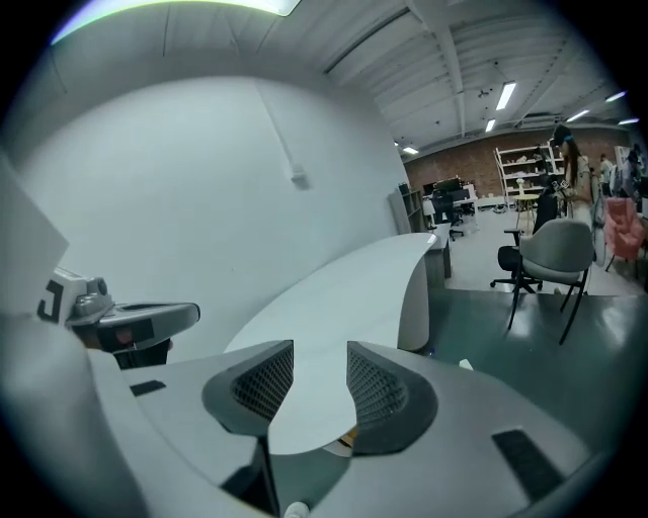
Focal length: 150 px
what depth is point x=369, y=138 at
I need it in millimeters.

Relative to the camera, point x=369, y=138 sits at a depth of 1317 millimeters.

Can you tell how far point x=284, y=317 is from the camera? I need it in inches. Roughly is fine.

Point x=284, y=317 sits 21 inches from the camera.

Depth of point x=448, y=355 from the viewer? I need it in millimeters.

Seen from the camera, point x=448, y=355 lies at a depth of 751 millimeters.

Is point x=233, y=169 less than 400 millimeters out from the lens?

no

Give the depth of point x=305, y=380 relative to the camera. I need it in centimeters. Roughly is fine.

The range from the camera to point x=305, y=380 is 27 centimeters.

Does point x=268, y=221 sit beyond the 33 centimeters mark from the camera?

yes

